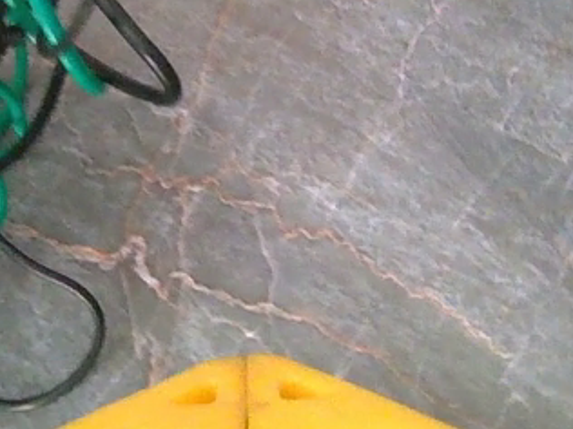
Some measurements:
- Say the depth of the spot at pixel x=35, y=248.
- About 14.2 cm.
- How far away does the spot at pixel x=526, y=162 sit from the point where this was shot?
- About 12.3 cm.
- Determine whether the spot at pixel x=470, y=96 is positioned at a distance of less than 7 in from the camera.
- Yep.
